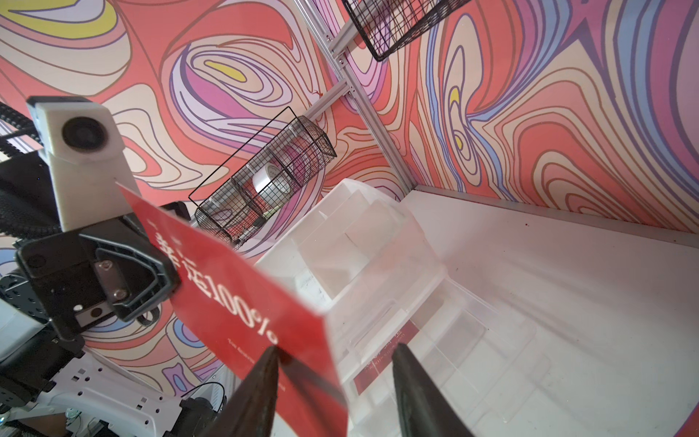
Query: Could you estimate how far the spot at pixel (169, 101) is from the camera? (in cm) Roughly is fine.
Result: 61
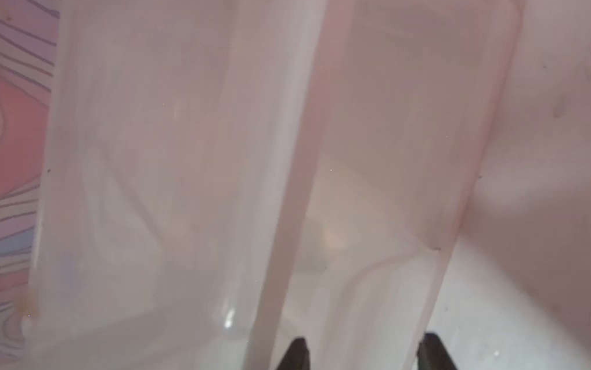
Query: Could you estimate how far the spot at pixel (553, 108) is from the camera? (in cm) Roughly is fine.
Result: 9
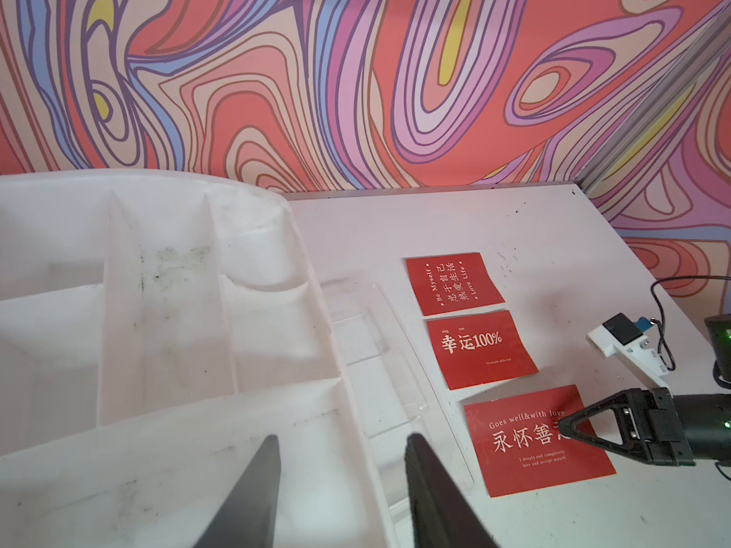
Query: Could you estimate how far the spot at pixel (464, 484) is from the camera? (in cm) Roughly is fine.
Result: 39
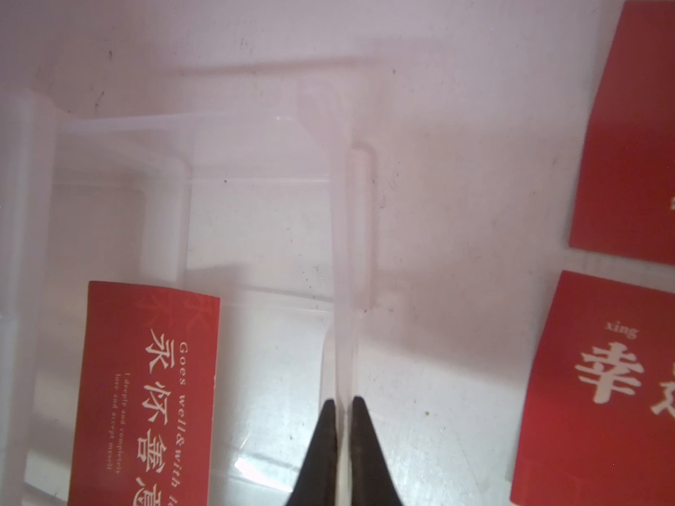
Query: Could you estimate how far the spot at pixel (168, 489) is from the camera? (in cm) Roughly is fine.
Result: 15
